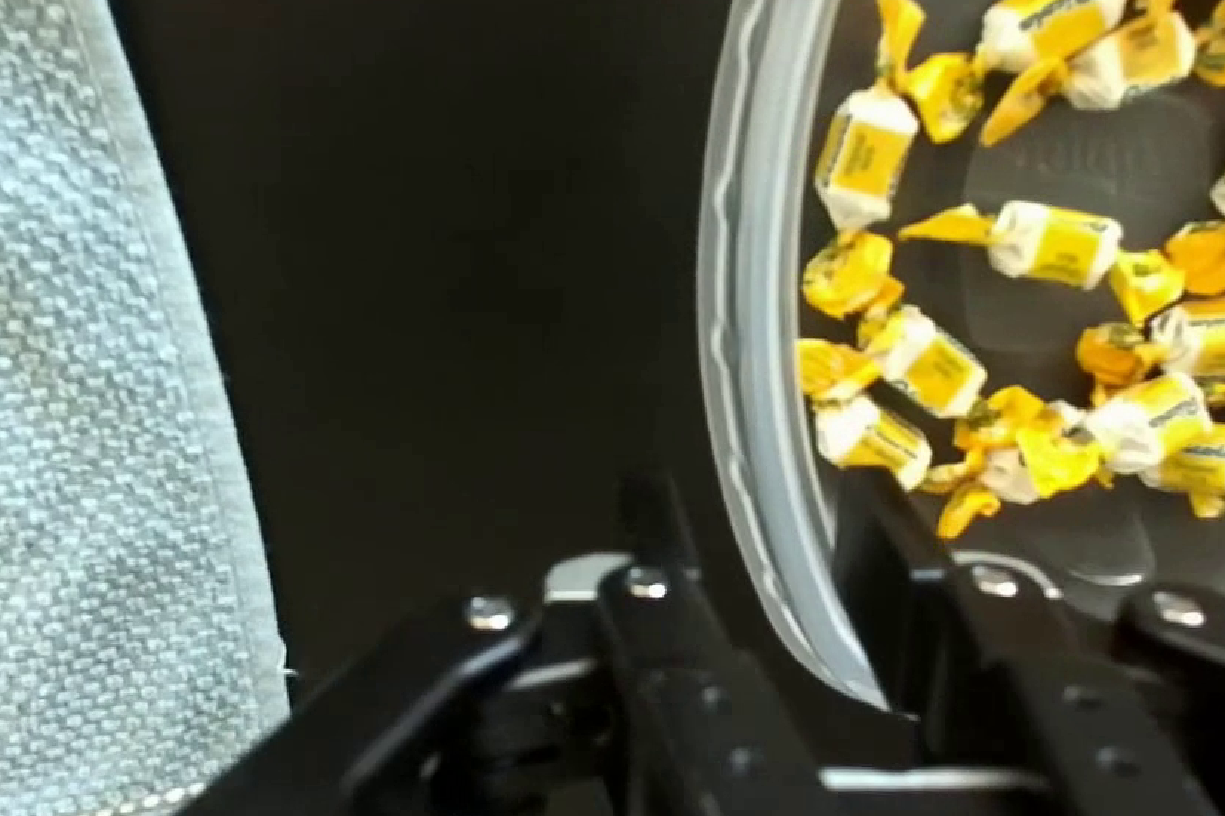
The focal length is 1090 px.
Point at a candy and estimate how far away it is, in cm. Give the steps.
Position in the image: (845, 274)
Edge pixels: (837, 238), (861, 310)
Size in pixels = √((861 − 837)² + (310 − 238)²) = 76 px
Physical size ≈ 1.6 cm
Depth = focal length × physical size ÷ size in pixels = 1090 × 1.6 ÷ 76 = 22.9 cm
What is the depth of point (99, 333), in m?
0.218
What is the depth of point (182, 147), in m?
0.212
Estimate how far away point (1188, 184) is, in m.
0.230
